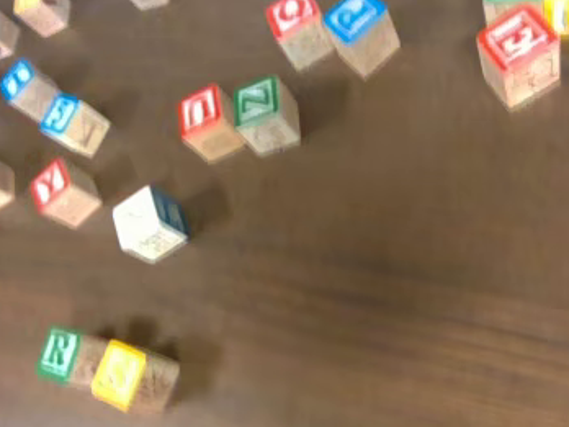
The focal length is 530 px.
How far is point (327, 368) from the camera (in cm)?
28.2
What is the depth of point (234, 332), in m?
0.311
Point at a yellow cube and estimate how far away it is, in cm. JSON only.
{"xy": [118, 377], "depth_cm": 29.6}
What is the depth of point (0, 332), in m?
0.388
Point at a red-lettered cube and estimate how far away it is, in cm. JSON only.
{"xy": [519, 43], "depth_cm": 26.0}
